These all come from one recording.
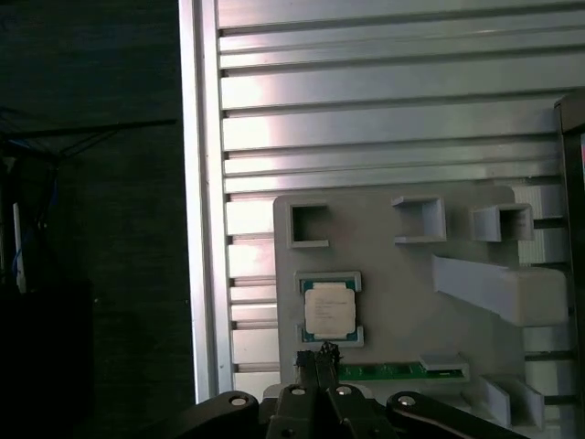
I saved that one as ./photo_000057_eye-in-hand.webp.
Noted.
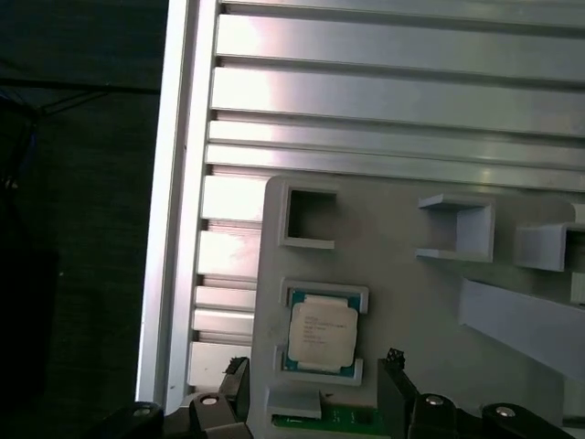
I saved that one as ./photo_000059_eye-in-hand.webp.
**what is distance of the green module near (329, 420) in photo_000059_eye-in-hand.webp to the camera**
Approx. 231 millimeters.

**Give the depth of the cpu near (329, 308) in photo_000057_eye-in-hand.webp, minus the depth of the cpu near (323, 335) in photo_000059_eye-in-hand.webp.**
76 millimeters.

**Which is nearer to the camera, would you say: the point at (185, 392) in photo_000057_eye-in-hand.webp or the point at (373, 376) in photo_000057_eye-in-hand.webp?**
The point at (373, 376) in photo_000057_eye-in-hand.webp.

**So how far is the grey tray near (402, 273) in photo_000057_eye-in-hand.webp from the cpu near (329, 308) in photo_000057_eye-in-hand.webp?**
Approx. 74 millimeters.

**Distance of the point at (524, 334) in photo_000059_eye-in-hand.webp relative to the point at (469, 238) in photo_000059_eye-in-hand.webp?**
Approx. 68 millimeters.

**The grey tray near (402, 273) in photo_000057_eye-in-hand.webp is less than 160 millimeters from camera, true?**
No.

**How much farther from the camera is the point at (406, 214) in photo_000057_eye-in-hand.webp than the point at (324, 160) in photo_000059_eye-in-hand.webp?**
65 millimeters.

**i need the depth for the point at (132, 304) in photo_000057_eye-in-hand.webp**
Approx. 1191 millimeters.

